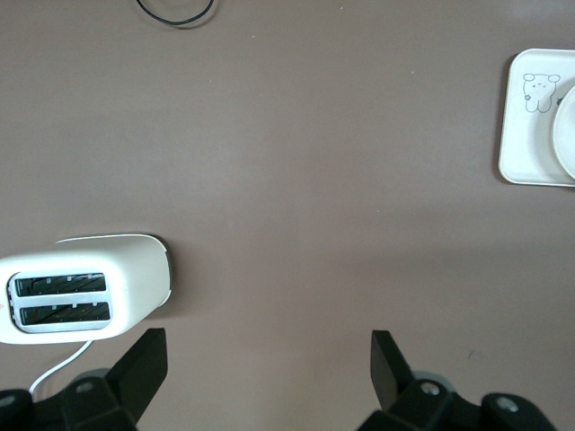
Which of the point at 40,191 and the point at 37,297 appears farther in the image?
the point at 40,191

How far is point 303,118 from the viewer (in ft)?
1.970

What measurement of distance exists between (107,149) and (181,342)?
37.5cm

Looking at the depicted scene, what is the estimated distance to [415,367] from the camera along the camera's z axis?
25.00 inches

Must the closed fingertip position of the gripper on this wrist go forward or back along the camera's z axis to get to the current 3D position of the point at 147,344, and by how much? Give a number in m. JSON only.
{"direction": "back", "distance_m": 0.032}

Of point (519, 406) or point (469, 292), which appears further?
point (469, 292)

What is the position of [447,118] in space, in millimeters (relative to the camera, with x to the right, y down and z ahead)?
(270, -172, 593)

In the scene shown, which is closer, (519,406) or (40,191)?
(519,406)

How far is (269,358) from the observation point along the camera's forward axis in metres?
0.642

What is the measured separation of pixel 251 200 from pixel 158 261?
0.188m

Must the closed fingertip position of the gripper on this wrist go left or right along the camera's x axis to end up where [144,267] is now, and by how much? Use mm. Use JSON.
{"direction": "left", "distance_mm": 214}

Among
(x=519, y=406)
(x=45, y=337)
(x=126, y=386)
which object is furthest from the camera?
(x=45, y=337)

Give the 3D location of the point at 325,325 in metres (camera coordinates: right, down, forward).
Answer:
(0.064, 0.193, 0.633)

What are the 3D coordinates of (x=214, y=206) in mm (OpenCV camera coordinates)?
(-135, -22, 619)

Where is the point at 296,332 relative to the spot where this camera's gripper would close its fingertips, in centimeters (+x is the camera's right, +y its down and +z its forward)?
(2.1, 14.5, 47.1)

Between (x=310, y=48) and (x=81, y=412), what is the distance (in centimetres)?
61.1

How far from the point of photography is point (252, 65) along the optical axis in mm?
595

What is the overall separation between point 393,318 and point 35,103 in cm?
74.5

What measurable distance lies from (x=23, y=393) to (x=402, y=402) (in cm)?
11.0

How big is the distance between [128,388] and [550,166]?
2.313ft

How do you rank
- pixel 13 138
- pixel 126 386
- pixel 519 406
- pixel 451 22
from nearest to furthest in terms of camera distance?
pixel 519 406 < pixel 126 386 < pixel 451 22 < pixel 13 138

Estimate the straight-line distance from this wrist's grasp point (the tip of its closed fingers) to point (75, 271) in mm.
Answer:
423

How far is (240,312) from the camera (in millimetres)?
635

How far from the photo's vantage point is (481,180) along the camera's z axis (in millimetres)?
601

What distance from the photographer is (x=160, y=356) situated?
146 mm

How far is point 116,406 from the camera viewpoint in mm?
91

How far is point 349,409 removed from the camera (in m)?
0.646
